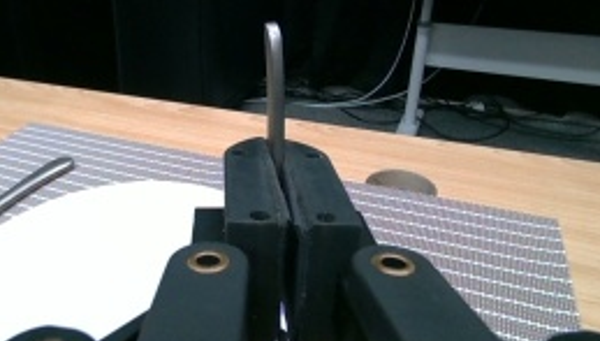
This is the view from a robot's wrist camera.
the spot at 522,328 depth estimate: 0.28 m.
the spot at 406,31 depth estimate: 1.90 m.
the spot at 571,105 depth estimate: 1.93 m.
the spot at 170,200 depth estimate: 0.33 m.
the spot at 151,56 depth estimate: 1.53 m.
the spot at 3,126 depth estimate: 0.45 m.
